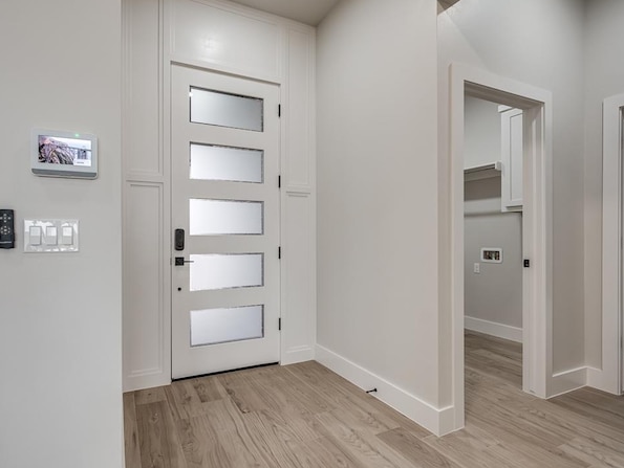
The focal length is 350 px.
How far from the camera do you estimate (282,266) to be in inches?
125

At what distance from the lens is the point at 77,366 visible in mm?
1253

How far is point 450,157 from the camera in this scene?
6.78 feet

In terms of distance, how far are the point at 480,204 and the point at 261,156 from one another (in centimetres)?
274

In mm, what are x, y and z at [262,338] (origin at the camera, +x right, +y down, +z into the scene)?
(-439, 932, 3112)

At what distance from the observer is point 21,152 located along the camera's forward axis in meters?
1.19

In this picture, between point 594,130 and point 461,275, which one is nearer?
point 461,275

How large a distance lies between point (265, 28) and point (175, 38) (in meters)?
0.80

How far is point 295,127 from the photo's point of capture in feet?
10.7

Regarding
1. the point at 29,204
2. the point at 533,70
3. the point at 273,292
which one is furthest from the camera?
the point at 273,292

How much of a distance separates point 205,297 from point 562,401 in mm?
2738

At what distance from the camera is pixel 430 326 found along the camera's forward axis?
2.07m

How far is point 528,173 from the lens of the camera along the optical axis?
2.57 meters

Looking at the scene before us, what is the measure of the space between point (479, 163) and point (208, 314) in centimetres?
350

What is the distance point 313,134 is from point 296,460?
2.61 m

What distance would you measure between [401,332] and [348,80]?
1.99 m

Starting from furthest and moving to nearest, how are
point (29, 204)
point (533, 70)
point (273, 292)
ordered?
point (273, 292)
point (533, 70)
point (29, 204)

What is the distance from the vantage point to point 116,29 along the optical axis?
131 centimetres

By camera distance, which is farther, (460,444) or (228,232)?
(228,232)

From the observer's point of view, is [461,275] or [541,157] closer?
[461,275]

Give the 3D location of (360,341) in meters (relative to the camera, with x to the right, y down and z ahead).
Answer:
(0.37, 0.83, 2.70)

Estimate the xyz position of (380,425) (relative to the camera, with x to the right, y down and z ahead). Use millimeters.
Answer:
(410, 1157, 2113)

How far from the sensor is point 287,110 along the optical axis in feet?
10.5
